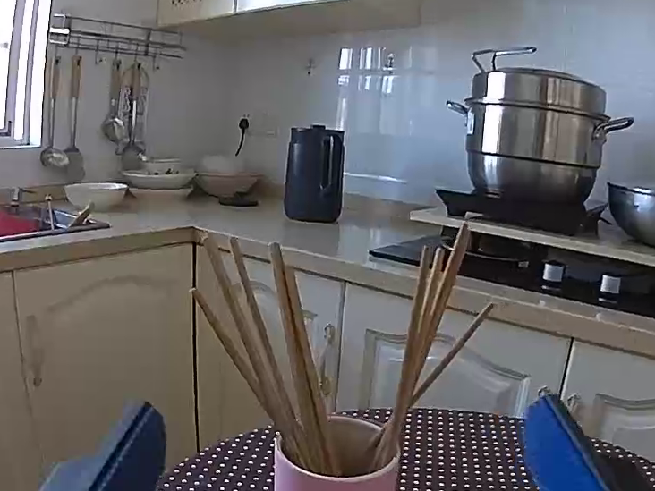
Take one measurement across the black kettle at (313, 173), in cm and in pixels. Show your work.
Actual span ≈ 14.0 cm
Edge pixels: (286, 171), (344, 176)
Apparent span = √((344 − 286)² + (176 − 171)²) = 58 px
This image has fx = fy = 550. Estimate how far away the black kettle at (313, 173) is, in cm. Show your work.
Depth = focal length × actual span / apparent span = 550 × 14.0 / 58 = 132.8 cm
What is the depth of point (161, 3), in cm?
155.9
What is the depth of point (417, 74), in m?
1.451
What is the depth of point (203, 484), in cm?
44.9
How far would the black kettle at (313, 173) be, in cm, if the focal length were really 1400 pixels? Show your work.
Depth = focal length × actual span / apparent span = 1400 × 14.0 / 58 = 337.9 cm
